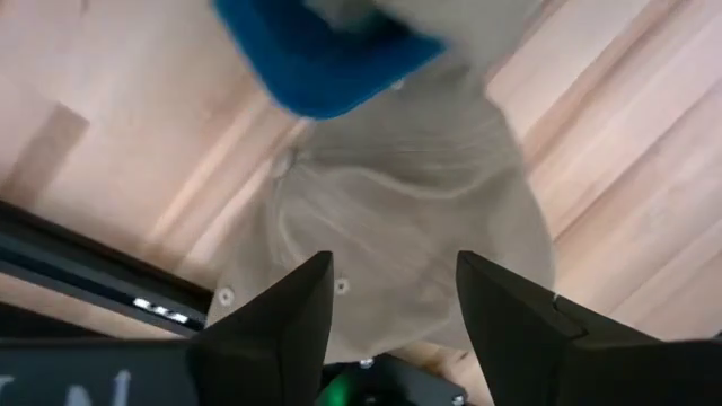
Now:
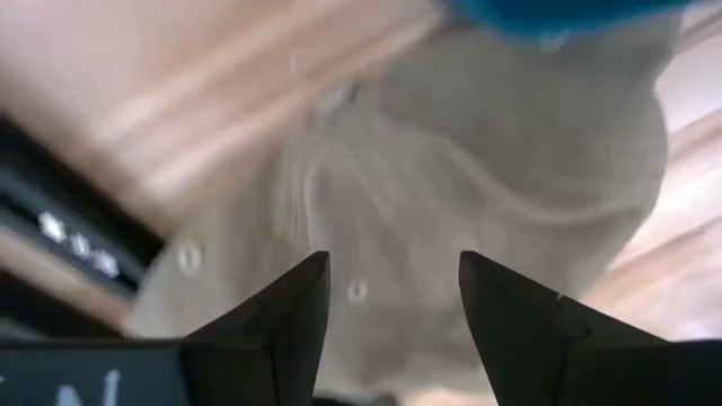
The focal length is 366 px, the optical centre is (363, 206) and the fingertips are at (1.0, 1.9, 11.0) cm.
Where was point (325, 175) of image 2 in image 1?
[290, 217]
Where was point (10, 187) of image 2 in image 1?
[109, 286]
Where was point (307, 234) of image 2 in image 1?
[293, 257]
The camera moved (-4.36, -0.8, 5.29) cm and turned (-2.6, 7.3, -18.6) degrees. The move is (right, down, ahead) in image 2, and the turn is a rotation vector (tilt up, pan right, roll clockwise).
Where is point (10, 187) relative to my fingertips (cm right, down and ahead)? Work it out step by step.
Match in image 1: (109, 286)
Lens distortion: small, but there's too little parallax to triangulate reliably
Estimated depth ~ 12.7 cm
Right of the camera ~ -12.4 cm
Down from the camera ~ -0.7 cm
Offset = (right, down, depth) - fingertips = (-12.4, -0.7, 12.7) - (1.0, 1.9, 11.0) = (-13.4, -2.6, 1.7) cm
Between the fingers? no
